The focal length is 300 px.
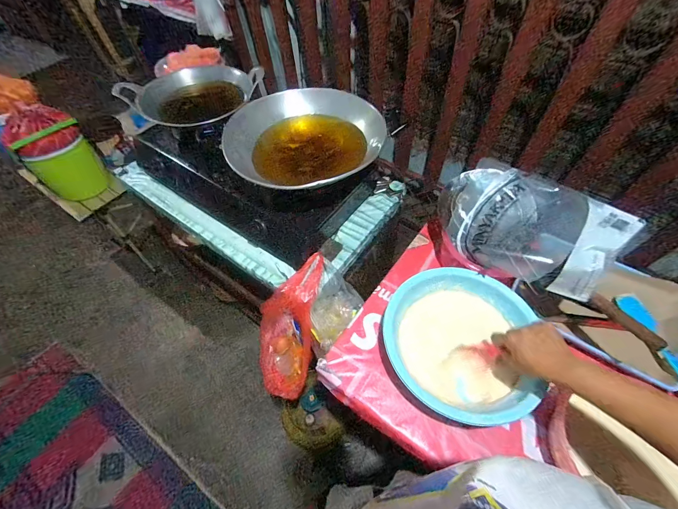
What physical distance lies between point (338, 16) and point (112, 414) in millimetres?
1813

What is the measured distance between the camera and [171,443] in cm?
116.8

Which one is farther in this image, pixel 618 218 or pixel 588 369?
pixel 618 218

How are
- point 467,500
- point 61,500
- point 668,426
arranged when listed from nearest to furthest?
1. point 467,500
2. point 668,426
3. point 61,500

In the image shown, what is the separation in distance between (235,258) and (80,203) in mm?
900

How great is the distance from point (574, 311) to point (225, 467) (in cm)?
128.7

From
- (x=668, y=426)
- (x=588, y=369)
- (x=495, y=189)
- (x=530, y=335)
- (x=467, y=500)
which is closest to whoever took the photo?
(x=467, y=500)

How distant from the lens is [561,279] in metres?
0.53

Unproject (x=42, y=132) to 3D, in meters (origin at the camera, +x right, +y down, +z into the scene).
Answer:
(-1.003, -0.413, 1.023)

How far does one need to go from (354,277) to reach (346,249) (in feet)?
0.57

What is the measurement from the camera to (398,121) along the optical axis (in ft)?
4.49

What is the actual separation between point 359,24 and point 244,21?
617 millimetres

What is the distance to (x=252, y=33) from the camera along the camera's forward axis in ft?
4.70

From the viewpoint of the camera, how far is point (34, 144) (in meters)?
1.04

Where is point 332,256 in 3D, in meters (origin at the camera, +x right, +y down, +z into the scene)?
(-0.017, 0.004, 0.774)

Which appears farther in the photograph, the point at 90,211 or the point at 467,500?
the point at 90,211

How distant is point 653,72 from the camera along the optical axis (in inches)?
23.02

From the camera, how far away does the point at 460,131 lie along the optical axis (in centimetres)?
127.3

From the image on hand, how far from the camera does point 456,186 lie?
0.72 m

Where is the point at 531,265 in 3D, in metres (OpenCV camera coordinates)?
(0.391, 0.022, 0.613)

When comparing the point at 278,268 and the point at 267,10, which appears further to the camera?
the point at 267,10

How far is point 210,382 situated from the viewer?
4.618 ft

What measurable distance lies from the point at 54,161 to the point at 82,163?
3.34 inches
